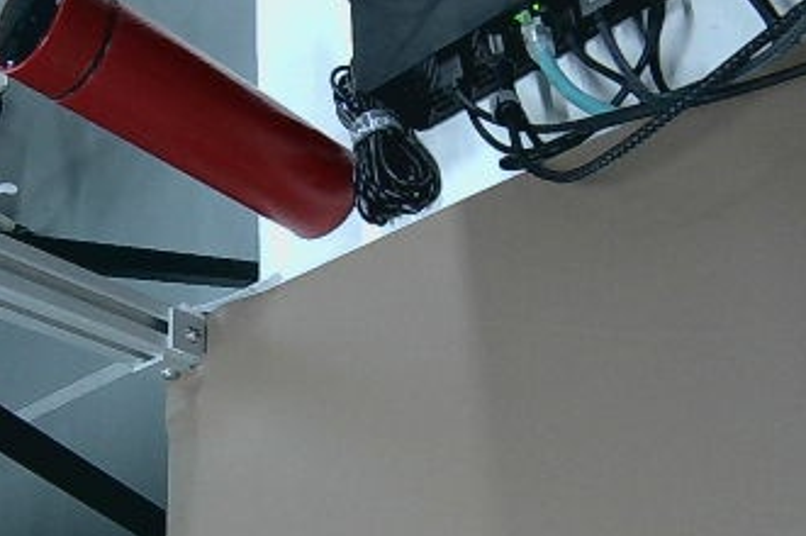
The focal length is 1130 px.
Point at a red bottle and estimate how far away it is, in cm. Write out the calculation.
Location: (178, 98)
Edge pixels: (6, 0), (340, 222)
Size in pixels = sqrt((340 - 6)**2 + (222 - 0)**2) = 401 px
Actual size ~ 21.7 cm
Distance = focal length * actual size / size in pixels = 1130 * 21.7 / 401 = 61.1 cm
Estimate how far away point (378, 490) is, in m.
0.551
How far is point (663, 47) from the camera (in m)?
0.528
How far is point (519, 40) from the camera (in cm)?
55.0
